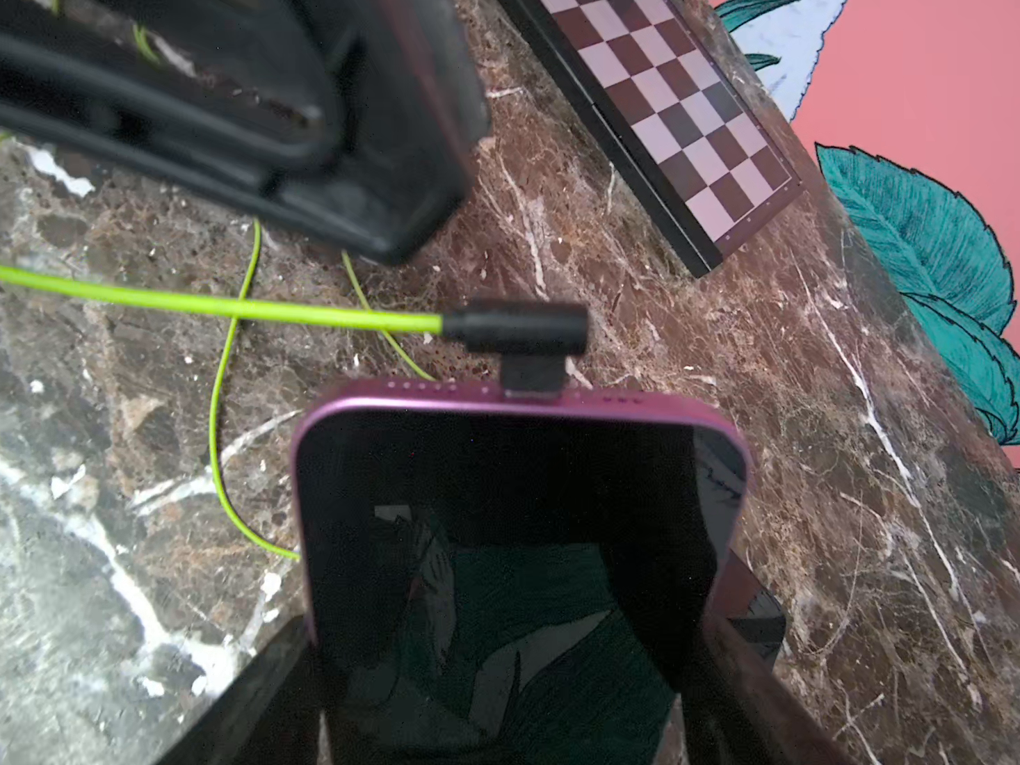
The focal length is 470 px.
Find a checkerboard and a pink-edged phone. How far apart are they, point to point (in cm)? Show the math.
Checkerboard: at (672, 108), depth ≈ 35.4 cm
Pink-edged phone: at (514, 530), depth ≈ 7.5 cm
Offset in the image plane ≈ 24.7 cm
Depth offset = 35.4 - 7.5 = 27.9 cm
Straight-line distance = sqrt(offset in the image plane^2 + depth offset^2) = sqrt(24.7^2 + 27.9^2) = 37.3 cm
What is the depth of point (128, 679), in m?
0.173
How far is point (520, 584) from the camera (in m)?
0.080
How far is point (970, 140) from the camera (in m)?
0.407
